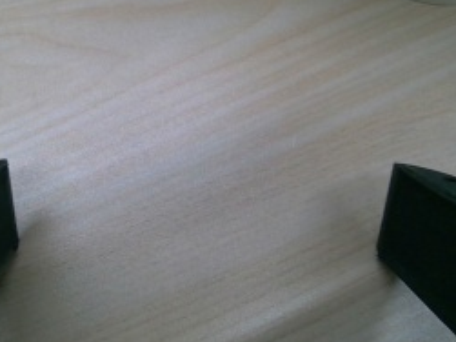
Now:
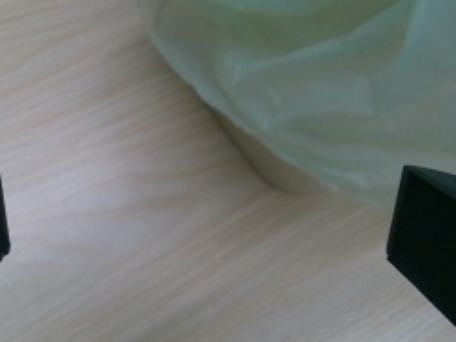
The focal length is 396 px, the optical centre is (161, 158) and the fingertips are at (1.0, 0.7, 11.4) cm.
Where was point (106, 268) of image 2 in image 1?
[135, 75]
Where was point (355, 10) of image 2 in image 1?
out of view
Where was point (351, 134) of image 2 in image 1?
out of view
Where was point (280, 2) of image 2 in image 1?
out of view
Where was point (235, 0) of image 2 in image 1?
out of view
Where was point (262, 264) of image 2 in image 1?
[377, 88]
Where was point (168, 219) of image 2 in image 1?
[231, 22]
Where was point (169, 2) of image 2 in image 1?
out of view
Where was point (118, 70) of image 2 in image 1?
out of view
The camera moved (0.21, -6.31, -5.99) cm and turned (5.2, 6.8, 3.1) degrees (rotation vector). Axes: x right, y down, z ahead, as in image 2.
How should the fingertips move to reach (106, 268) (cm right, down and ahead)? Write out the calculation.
In image 1: (135, 75)
Lens distortion: small
With the camera's turn undone = (135, 75) rotated by (-5.2, -6.8, -3.1) degrees = (84, 114)
Disparity in y = 114 - 268 = -154 px
Pixels from centre = 114 - 158 = -44 px
Depth = (focal length * move down - pixels from centre * move ahead) / disparity = (396 * (-6.31) - (-44) * (-5.99)) / (-154) = (-2498.76 - 263.56) / (-154) = -2762.32 / (-154) = 17.9 cm
Right of the camera = (x - centre x) * depth / focal length = (106 - 161) * 17.9 / 396 = -2.5 cm
Down from the camera = (y - centre y) * depth / focal length = (268 - 158) * 17.9 / 396 = 5.0 cm
From the fingertips = (right, down, depth) - fingertips = (-2.5, 5.0, 17.9) - (1.0, 0.7, 11.4) = (-3.5, 4.3, 6.5) cm
Between the fingers? no
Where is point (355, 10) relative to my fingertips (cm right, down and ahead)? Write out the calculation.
In image 1: out of view, so can't triangulate
Depth: about 11.9 cm
Right of the camera = (x - centre x) * depth / focal length = (355 - 161) * 11.9 / 396 = 5.8 cm
Down from the camera = (y - centre y) * depth / focal length = (10 - 158) * 11.9 / 396 = -4.4 cm
From the fingertips = (right, down, depth) - fingertips = (5.8, -4.4, 11.9) - (1.0, 0.7, 11.4) = (4.8, -5.1, 0.5) cm
Between the fingers? no
